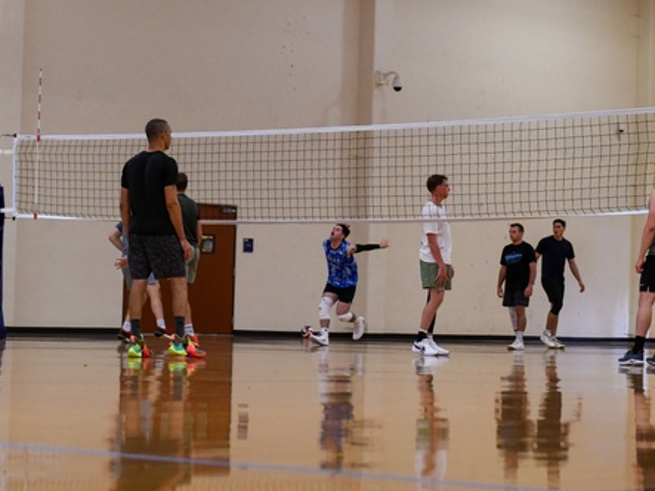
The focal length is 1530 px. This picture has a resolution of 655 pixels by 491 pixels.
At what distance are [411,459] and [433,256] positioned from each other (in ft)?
31.5

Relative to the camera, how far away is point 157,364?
9970 mm

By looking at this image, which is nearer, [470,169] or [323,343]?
[323,343]

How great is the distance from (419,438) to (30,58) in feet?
48.9

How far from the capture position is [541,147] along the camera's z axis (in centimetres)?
2292

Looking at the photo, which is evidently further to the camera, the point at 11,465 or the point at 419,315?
the point at 419,315

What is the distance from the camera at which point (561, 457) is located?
4252 mm

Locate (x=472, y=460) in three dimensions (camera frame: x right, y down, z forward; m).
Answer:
(0.38, 0.57, 4.08)

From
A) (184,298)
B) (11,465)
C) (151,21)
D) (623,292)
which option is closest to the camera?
(11,465)

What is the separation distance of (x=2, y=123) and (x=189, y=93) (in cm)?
297

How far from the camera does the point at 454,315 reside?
2384 centimetres

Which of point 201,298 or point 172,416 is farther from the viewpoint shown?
point 201,298

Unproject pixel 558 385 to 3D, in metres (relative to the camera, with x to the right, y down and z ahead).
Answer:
(1.30, 0.79, 8.75)

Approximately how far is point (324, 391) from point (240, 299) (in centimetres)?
1420

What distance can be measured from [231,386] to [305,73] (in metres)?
14.6

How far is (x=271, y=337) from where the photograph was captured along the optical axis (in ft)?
68.2

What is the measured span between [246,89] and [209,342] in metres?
5.31

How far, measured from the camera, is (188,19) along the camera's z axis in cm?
2036

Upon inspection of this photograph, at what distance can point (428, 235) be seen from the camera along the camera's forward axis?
538 inches

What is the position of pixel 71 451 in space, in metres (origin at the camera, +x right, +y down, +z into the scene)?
(-0.67, 0.54, 4.01)

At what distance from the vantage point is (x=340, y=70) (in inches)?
872

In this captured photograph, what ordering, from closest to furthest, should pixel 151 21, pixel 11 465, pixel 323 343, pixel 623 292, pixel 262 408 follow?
1. pixel 11 465
2. pixel 262 408
3. pixel 323 343
4. pixel 151 21
5. pixel 623 292

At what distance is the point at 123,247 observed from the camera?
13.5m
